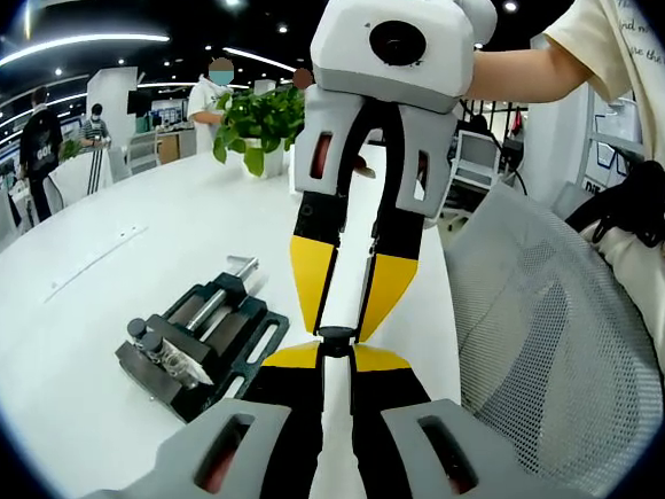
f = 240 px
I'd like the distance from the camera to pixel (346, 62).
Its depth is about 8.4 centimeters.
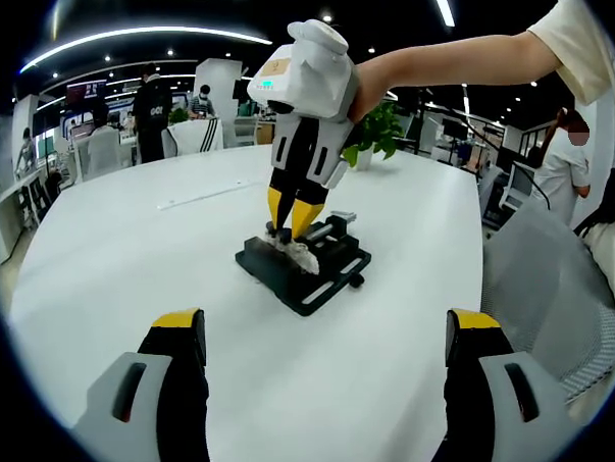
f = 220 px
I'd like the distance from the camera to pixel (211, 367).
Its depth is about 15.1 centimeters.
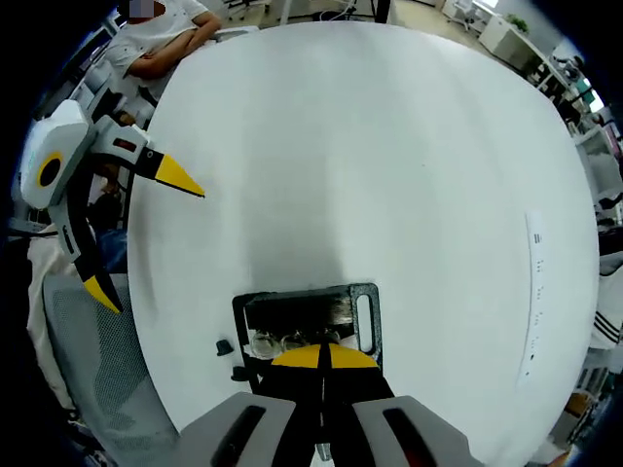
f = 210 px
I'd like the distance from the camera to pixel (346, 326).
Its depth is about 14.2 centimeters.
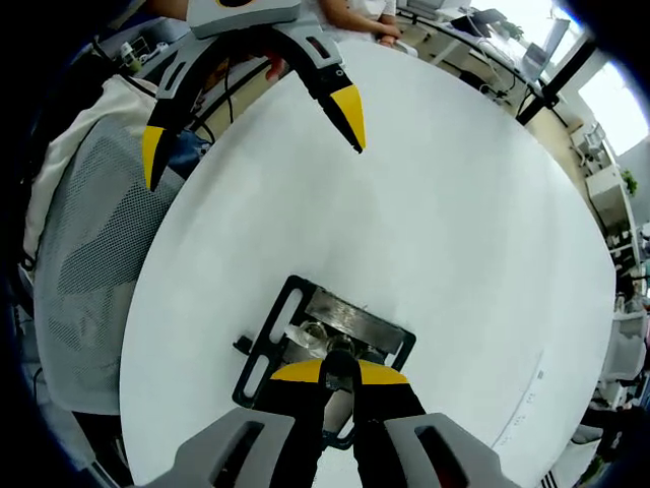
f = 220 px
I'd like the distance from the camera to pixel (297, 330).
Its depth is about 15.3 centimeters.
